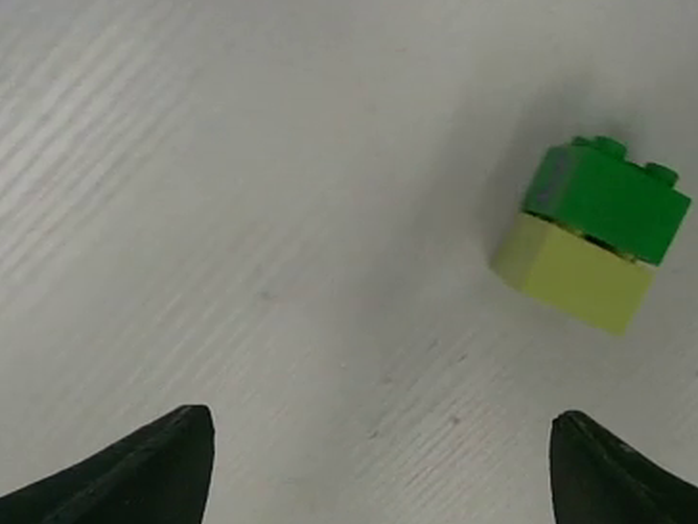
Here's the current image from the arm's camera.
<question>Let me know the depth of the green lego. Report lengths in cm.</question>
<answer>18.4 cm</answer>
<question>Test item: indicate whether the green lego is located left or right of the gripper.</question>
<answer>right</answer>
